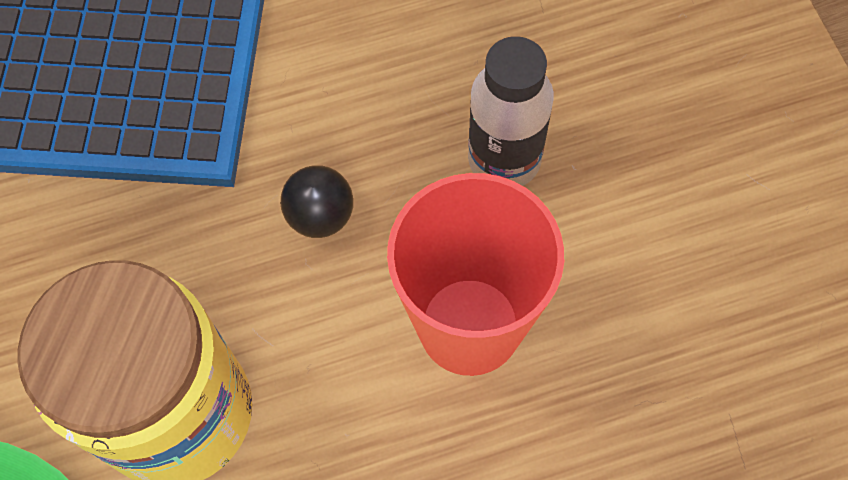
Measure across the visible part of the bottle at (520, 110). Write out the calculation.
True size ≈ 4.1 cm
Opposite edges: (471, 101), (549, 116)
Apparent size = √((549 - 471)² + (116 - 101)²) = 79 px
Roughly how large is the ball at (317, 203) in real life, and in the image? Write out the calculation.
True size ≈ 3.9 cm
Opposite edges: (290, 176), (342, 227)
Apparent size = √((342 - 290)² + (227 - 176)²) = 73 px
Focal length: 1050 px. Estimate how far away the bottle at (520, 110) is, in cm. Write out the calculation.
Distance = focal length × true size / apparent size = 1050 × 4.1 / 79 = 54.5 cm
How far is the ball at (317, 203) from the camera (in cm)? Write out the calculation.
Distance = focal length × true size / apparent size = 1050 × 3.9 / 73 = 56.1 cm
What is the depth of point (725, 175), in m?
0.596
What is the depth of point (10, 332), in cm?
56.8
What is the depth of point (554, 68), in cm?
62.5
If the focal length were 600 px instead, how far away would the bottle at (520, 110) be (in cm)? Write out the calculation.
Distance = focal length × true size / apparent size = 600 × 4.1 / 79 = 31.1 cm
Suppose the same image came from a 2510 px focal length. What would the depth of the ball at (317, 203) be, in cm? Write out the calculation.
Distance = focal length × true size / apparent size = 2510 × 3.9 / 73 = 134.1 cm
